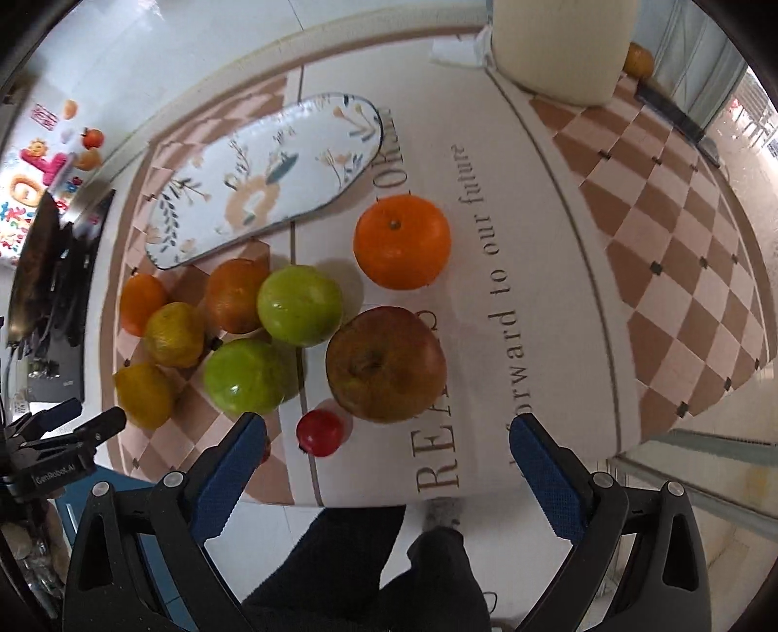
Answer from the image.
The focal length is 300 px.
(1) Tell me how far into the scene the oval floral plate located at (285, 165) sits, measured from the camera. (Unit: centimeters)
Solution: 24.2 cm, roughly.
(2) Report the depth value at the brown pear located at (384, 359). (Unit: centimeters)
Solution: I'd estimate 14.6 cm.
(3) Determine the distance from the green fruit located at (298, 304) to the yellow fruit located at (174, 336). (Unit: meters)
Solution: That's roughly 0.116 m.
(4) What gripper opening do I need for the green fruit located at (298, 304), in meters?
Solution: Best guess: 0.054 m.
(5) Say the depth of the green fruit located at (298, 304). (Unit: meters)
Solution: 0.167 m from the camera.
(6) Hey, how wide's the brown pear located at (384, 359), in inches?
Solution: Just about 2.4 in.
